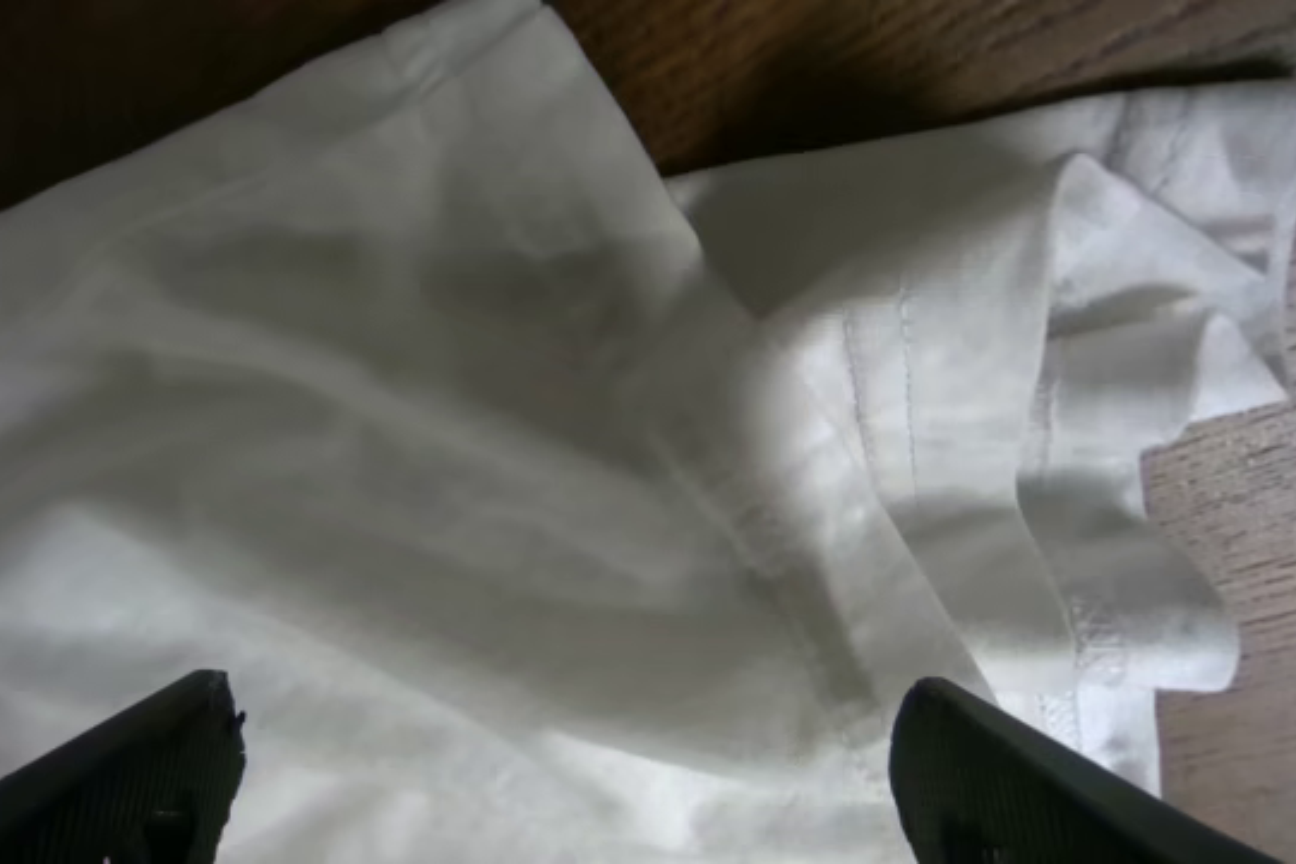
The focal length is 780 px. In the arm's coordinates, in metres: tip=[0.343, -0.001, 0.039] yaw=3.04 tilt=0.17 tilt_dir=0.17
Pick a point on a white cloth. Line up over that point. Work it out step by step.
White cloth: pixel (507, 442)
Spot straight below the gripper: (613, 503)
Offset right in the picture ≈ -0.019 m
Offset up in the picture ≈ 0.011 m
Picture right, in the arm's axes = (cos(yaw), sin(yaw)) = (cos(3.04), sin(3.04)) = (-0.995, 0.101)
Picture up, in the arm's axes = (-sin(yaw), cos(yaw)) = (-0.101, -0.995)
Move = offset right × picture right + offset up × picture up = -0.019 × (-0.995, 0.101) + 0.011 × (-0.101, -0.995) = (0.018, -0.013) m
Target = tip + move = (0.343, -0.001) + (0.018, -0.013) = (0.361, -0.014) m
Length of the move = √(0.018² + (-0.013)²) = 0.022 m
Lined up before the move (within 0.02 m)? 0.022 ≥ 0.02, so no
